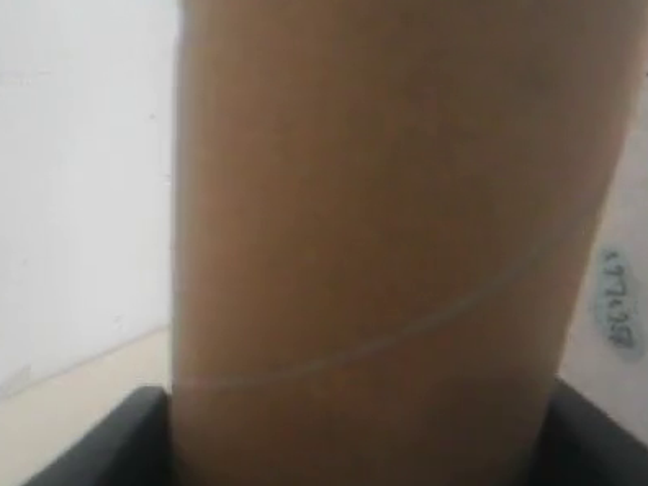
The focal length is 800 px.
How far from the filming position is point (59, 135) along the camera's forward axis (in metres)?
0.354

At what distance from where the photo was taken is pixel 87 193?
1.236 feet

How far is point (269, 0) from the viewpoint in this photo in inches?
2.95

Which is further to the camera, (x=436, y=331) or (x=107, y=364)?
(x=107, y=364)

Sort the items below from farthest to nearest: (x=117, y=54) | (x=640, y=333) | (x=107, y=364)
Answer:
(x=107, y=364) → (x=117, y=54) → (x=640, y=333)

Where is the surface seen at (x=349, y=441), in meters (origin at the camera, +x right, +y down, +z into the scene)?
(0.003, 0.022, 0.090)

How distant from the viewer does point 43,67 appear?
33.6 centimetres

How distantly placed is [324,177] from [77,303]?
0.342m

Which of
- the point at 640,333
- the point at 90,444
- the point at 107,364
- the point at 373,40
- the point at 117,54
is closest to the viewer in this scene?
the point at 373,40

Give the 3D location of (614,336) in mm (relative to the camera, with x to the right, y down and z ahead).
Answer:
(54, 17, 150)

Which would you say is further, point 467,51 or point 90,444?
point 90,444

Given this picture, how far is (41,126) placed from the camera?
1.134 feet

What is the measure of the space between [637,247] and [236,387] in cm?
8.3

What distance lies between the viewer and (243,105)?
8.0cm

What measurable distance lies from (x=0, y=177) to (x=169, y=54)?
0.318 feet

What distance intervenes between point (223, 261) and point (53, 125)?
11.30 inches

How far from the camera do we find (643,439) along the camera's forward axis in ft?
0.503

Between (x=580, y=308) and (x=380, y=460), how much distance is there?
76 mm

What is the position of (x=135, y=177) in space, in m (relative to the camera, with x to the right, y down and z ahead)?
(-0.092, -0.032, 0.394)

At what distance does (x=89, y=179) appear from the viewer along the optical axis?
374mm

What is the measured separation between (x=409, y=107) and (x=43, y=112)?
29.9 centimetres

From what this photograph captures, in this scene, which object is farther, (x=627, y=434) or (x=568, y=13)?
(x=627, y=434)

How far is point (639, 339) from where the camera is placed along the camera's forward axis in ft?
0.482
